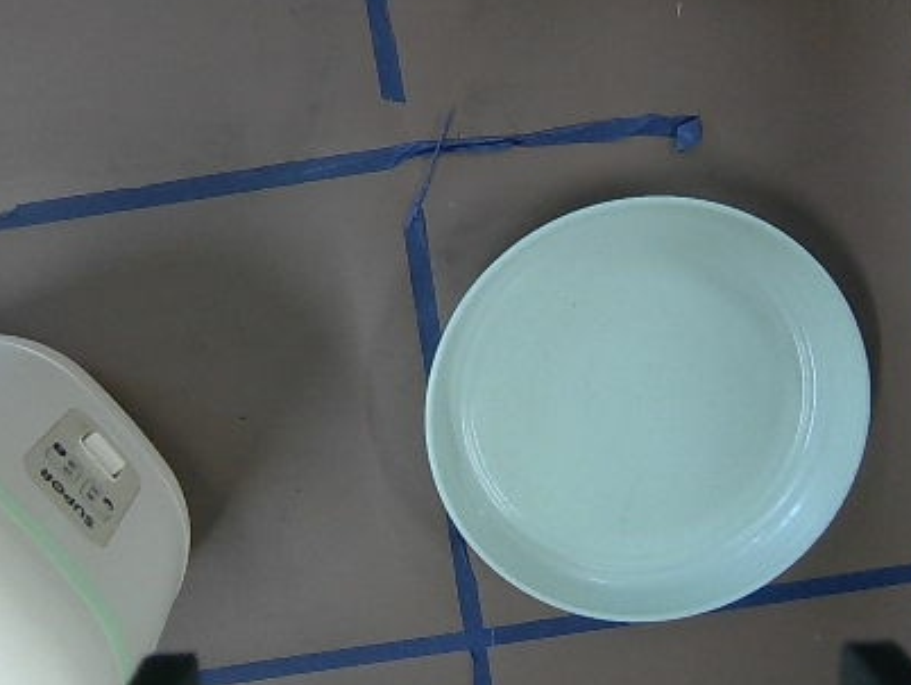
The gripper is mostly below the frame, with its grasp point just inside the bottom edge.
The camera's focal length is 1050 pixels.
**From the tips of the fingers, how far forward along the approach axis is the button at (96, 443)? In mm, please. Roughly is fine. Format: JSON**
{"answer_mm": 252}

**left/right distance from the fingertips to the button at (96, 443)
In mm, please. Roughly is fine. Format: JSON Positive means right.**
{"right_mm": -147}

